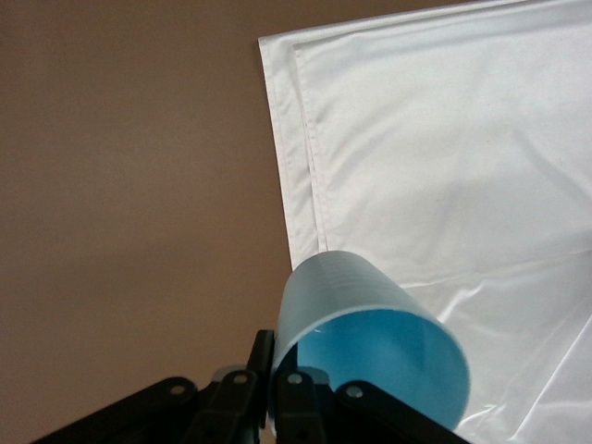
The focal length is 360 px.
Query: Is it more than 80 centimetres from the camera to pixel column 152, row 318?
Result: Nope.
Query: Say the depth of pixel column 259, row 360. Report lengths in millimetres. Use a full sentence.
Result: Pixel column 259, row 360 sits 133 millimetres from the camera.
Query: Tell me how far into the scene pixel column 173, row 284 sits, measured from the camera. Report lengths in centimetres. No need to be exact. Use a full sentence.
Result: The estimated depth of pixel column 173, row 284 from the camera is 52 centimetres.
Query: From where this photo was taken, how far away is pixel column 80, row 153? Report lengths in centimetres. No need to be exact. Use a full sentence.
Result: Looking through the camera, pixel column 80, row 153 is about 48 centimetres away.
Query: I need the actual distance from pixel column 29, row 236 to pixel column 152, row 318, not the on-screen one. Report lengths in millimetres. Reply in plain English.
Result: Straight-line distance, pixel column 29, row 236 to pixel column 152, row 318: 209 millimetres.
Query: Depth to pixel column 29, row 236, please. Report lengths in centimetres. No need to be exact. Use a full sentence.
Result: From the viewpoint of this photo, pixel column 29, row 236 is 51 centimetres away.
